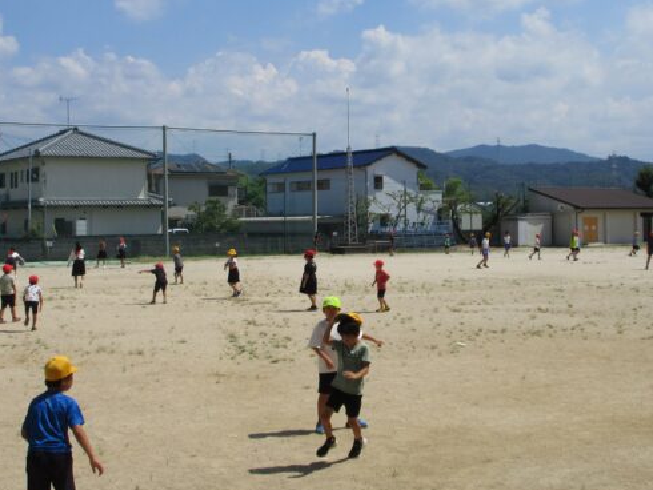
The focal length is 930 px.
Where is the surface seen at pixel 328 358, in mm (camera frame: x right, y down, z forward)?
(23, 1172, 9696)

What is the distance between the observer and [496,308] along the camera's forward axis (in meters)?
22.9

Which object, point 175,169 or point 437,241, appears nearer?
point 437,241

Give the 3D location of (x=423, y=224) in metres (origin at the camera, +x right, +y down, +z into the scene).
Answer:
(6.96, -1.49, 66.88)

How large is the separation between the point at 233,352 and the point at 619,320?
8797 millimetres

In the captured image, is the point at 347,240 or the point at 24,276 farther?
the point at 347,240

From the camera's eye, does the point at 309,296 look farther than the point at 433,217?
No

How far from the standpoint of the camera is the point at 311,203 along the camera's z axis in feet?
238

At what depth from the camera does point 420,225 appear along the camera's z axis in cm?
6664

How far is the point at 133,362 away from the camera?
599 inches

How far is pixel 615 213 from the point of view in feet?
222

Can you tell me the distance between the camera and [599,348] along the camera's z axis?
1608cm

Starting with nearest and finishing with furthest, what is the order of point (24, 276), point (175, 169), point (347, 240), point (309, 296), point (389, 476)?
point (389, 476) < point (309, 296) < point (24, 276) < point (347, 240) < point (175, 169)

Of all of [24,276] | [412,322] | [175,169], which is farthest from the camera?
[175,169]

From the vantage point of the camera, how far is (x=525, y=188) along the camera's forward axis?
69.1 meters

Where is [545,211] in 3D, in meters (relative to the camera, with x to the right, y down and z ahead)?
(16.08, -2.49, 67.94)

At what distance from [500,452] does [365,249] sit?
48125 mm

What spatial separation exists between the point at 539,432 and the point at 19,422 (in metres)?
5.93

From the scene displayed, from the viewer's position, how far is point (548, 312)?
2185cm

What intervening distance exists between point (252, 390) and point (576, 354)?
572cm

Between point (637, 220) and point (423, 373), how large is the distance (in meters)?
59.1

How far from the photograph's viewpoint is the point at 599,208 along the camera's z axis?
66.0 m

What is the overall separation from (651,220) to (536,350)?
57.8m
